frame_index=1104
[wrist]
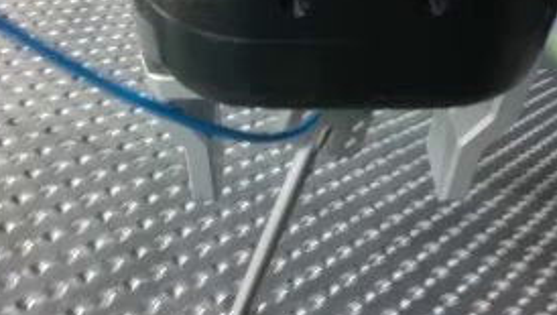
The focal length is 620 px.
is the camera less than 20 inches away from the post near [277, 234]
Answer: yep
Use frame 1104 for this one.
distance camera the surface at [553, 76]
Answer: 27.8 inches
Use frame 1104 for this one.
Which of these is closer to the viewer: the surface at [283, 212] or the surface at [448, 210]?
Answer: the surface at [283, 212]
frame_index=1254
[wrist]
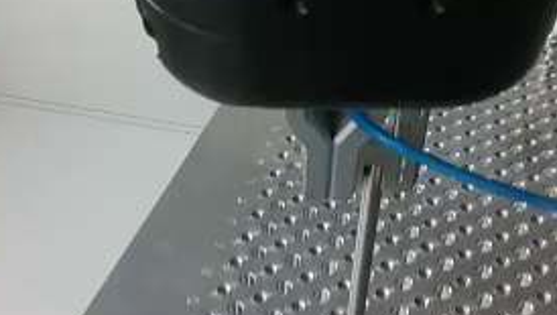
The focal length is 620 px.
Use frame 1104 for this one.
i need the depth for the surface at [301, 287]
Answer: 12.4 inches
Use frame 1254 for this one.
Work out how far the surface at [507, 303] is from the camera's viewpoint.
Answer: 12.6 inches
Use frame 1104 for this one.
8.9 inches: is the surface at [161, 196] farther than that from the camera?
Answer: yep
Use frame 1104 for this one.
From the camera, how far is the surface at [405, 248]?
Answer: 14.4 inches
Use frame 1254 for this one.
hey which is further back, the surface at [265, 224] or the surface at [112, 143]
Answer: the surface at [112, 143]
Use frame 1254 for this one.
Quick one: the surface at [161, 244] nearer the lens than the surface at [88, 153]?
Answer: yep
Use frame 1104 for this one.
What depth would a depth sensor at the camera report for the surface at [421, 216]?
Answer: 15.7 inches
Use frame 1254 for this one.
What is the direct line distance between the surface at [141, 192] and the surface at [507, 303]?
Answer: 46.2 inches
